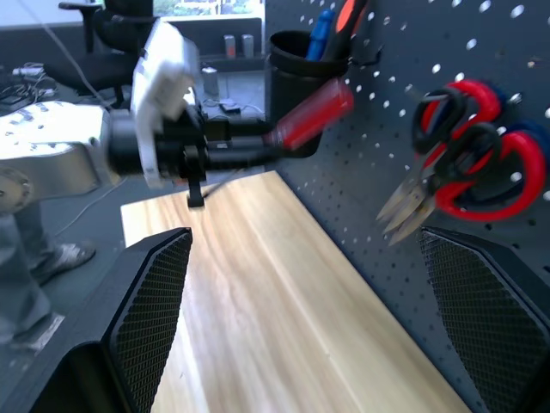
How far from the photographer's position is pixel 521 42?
20.9cm

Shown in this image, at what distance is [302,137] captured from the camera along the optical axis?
0.905 feet

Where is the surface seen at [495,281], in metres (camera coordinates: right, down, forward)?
(0.047, 0.016, 0.070)

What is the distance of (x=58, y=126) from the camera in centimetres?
23.9

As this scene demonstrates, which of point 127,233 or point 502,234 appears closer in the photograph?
point 502,234

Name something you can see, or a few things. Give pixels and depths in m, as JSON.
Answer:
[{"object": "black-looped scissors", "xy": [451, 129], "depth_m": 0.226}]

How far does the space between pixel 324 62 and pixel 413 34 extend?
7.6 centimetres

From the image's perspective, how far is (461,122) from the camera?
228mm

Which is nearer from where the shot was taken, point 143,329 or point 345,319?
point 143,329

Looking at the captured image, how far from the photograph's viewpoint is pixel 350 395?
0.34 meters

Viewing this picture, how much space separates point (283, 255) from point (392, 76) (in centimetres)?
27.8

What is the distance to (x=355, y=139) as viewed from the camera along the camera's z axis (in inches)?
15.70

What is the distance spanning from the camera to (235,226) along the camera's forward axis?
540 mm

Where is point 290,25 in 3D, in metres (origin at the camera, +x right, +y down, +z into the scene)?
(0.026, -0.250, 0.467)

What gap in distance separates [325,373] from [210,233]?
0.26 meters

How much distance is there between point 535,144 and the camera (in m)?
0.20

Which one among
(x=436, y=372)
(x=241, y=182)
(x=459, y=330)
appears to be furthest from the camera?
(x=241, y=182)

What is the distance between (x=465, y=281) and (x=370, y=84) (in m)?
0.31
